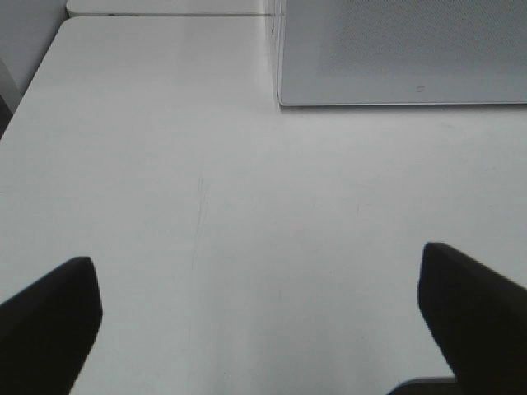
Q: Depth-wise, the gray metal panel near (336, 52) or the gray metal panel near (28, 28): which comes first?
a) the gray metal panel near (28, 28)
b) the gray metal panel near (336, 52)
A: b) the gray metal panel near (336, 52)
